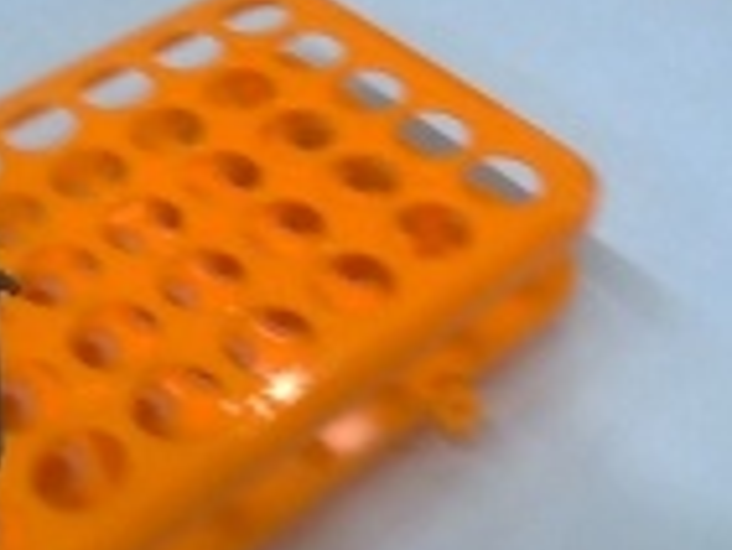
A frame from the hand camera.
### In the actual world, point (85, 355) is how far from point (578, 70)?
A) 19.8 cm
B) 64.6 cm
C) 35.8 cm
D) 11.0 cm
A) 19.8 cm

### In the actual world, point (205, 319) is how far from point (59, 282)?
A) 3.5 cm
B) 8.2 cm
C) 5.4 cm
A) 3.5 cm

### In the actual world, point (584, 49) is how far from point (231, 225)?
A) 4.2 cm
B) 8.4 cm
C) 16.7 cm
C) 16.7 cm

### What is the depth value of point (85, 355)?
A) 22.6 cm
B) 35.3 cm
A) 22.6 cm

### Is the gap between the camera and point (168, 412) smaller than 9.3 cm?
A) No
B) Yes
A) No

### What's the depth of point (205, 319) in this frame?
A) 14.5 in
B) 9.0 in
B) 9.0 in

